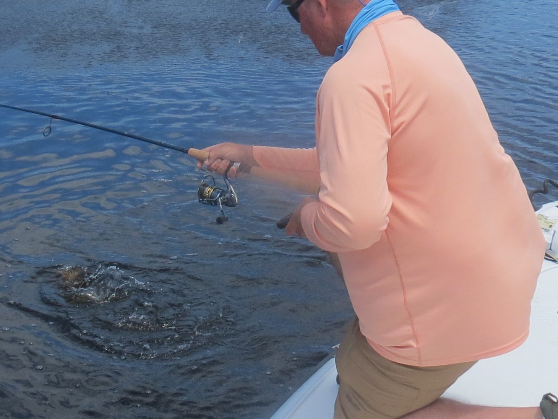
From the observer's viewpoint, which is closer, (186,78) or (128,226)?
(128,226)

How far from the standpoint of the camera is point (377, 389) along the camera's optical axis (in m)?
2.53

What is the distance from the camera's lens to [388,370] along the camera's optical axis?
8.13 ft

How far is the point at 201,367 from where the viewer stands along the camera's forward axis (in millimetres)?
4204

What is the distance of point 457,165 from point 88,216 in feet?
12.5

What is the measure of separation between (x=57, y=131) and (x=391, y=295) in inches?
207

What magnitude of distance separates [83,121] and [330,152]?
16.4 ft

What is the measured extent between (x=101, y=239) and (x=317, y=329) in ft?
5.01

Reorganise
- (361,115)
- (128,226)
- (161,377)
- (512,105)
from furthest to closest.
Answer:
(512,105) → (128,226) → (161,377) → (361,115)

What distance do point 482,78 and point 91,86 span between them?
3.70 metres

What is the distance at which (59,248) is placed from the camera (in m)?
5.26

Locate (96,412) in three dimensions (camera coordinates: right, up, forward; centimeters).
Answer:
(-76, -85, 381)

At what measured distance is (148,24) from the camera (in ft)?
34.9

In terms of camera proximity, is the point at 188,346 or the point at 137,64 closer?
the point at 188,346

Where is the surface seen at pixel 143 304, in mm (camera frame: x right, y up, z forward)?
(-700, -490, 4697)

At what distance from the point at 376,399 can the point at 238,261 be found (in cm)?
277

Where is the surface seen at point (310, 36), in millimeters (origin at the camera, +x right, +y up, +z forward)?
(85, 480, 2546)

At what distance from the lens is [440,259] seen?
231 cm

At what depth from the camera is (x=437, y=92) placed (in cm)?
222

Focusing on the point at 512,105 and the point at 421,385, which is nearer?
the point at 421,385

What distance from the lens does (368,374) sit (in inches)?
99.8

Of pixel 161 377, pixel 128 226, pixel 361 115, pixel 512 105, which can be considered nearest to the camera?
pixel 361 115

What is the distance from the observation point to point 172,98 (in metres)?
7.98
